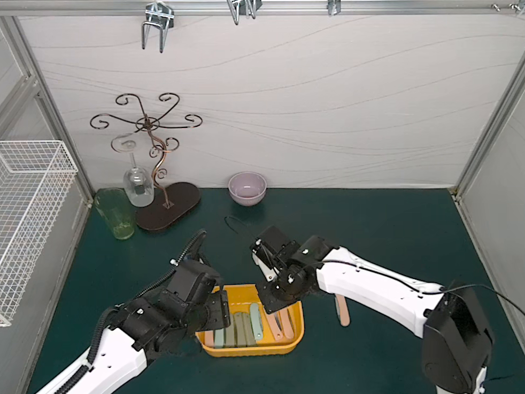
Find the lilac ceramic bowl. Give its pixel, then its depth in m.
(246, 189), 1.208 m
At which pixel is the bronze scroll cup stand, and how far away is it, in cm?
(170, 207), 117.9 cm
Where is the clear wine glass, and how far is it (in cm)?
(143, 194), 94.3 cm
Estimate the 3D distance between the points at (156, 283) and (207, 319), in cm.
12.6
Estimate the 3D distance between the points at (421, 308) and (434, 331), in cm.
3.9
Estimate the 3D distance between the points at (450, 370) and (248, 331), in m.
0.506
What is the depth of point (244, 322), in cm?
93.8
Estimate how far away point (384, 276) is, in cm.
56.1
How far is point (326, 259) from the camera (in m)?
0.616
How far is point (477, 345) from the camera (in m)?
0.520
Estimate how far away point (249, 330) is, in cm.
92.8
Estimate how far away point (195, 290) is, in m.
0.591
